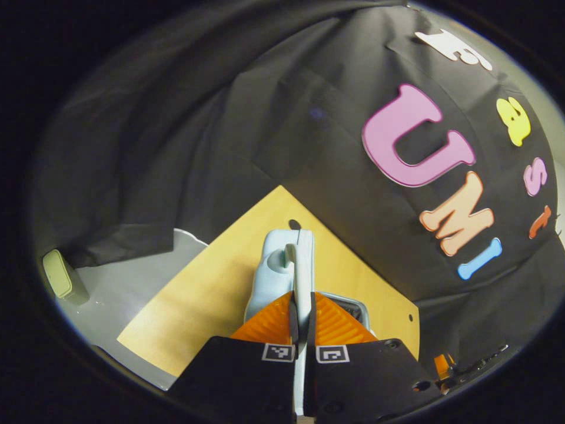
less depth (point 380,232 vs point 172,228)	Point 380,232.
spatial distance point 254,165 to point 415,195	59.6 cm.
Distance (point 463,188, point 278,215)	67.0 cm.
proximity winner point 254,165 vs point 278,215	Point 278,215.
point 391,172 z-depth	51.1 cm.
